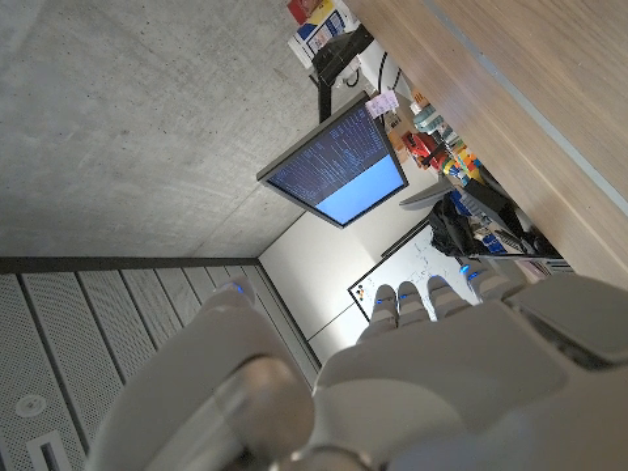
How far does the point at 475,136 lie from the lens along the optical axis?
488 millimetres

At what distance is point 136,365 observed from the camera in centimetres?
147.2

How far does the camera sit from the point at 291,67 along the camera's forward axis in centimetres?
142.7

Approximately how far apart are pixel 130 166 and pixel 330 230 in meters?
1.533

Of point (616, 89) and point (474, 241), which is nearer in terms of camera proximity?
point (616, 89)

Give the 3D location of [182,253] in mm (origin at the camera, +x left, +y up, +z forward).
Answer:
(876, -117, 2116)

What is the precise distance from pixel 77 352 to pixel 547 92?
171.3cm

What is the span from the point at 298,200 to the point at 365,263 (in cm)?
148.4

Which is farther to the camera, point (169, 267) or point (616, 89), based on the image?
point (169, 267)

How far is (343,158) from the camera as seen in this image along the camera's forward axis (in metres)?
0.938

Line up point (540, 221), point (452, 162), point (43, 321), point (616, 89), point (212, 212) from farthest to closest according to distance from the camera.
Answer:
point (212, 212) > point (43, 321) > point (452, 162) > point (540, 221) > point (616, 89)

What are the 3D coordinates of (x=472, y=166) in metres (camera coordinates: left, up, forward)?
(-0.397, 0.157, 0.682)

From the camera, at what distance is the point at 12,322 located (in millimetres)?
1249

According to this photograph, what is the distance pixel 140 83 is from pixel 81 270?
94.5 centimetres

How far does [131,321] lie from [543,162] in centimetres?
181.2

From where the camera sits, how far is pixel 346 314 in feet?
7.972

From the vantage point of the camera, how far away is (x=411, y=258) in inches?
80.01

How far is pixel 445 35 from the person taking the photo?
1.230 ft

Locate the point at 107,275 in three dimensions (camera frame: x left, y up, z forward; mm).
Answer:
(1062, -198, 1674)

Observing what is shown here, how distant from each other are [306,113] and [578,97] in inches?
63.70

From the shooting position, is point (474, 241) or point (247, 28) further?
point (474, 241)

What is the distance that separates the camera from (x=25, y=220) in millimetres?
1311

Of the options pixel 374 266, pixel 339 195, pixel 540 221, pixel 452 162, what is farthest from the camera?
pixel 374 266
